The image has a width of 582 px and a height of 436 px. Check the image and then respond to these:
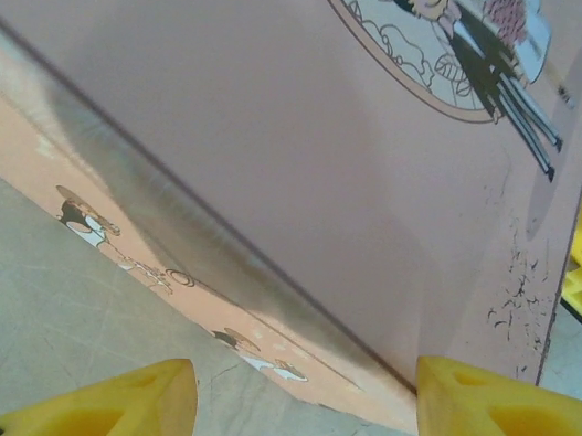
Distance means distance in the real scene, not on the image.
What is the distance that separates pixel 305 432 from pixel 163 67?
14.7 cm

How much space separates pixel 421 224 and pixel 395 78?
4.0 centimetres

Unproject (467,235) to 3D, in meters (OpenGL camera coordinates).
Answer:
(0.050, -0.005, -0.122)

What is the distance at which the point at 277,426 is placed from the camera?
0.543 feet

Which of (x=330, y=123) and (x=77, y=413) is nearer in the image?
(x=77, y=413)

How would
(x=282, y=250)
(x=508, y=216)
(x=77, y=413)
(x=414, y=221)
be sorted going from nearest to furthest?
1. (x=77, y=413)
2. (x=282, y=250)
3. (x=414, y=221)
4. (x=508, y=216)

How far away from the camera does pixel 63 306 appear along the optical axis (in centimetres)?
13.4

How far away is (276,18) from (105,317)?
0.104m

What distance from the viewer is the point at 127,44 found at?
0.080 metres

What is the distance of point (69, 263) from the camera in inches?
5.39

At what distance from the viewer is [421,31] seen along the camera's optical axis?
4.98 inches

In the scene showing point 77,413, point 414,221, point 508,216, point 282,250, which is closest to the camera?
point 77,413

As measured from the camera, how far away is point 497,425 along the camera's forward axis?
63mm

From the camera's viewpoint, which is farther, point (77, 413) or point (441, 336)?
point (441, 336)

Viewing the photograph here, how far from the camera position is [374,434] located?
19.0 cm

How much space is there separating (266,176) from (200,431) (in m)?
0.104

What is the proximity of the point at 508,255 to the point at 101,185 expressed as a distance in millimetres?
114

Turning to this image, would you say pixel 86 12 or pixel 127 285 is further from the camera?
pixel 127 285

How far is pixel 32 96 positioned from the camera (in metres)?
0.074

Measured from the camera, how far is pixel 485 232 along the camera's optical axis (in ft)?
0.415

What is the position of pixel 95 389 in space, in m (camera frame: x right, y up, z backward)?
(-0.034, -0.030, -0.075)

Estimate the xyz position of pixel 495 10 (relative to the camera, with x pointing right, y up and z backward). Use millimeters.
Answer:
(72, 73, -149)

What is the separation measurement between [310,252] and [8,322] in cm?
9.4
